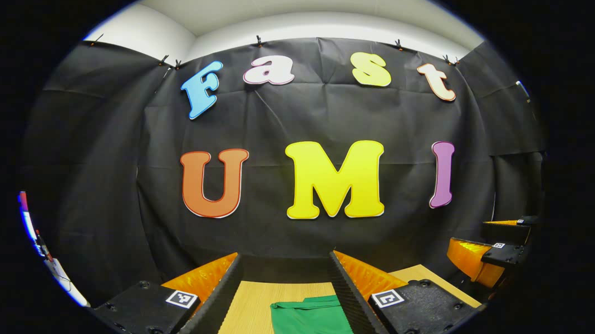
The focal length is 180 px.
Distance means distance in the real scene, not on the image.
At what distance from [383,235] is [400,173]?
0.861 feet

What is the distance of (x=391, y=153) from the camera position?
1.972 ft

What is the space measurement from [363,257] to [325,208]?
0.280 m

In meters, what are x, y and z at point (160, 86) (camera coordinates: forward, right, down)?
(0.752, -0.843, -0.608)

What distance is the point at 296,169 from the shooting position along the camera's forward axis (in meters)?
0.619

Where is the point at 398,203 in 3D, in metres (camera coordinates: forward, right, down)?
(0.548, 0.363, 0.138)

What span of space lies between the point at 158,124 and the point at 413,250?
1365 millimetres

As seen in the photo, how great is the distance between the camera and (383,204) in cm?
57.1

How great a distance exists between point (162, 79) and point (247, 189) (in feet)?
3.435

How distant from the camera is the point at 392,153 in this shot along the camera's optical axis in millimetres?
600

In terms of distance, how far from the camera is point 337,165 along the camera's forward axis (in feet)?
2.049

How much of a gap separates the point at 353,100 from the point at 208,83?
70.8cm

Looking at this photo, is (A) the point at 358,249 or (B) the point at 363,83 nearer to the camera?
(A) the point at 358,249

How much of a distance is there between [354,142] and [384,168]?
15.4 centimetres

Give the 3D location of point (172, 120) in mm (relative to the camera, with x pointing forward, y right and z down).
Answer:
(708, -623, -286)

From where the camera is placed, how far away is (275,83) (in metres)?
0.704

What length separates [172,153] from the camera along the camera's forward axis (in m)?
0.669

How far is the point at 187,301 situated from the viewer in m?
0.048

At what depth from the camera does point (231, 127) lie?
68.0cm

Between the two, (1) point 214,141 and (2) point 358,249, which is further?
(1) point 214,141
